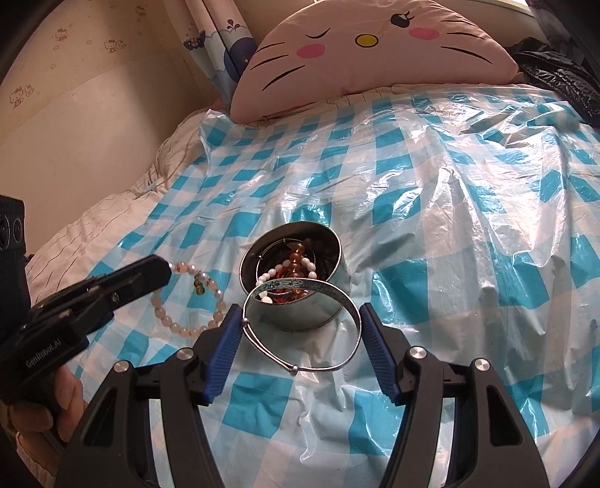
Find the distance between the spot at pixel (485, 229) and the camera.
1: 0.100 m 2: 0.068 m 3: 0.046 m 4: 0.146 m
4

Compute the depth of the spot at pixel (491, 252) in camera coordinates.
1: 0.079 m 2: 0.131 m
2

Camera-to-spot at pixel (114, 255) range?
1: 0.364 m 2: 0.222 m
1

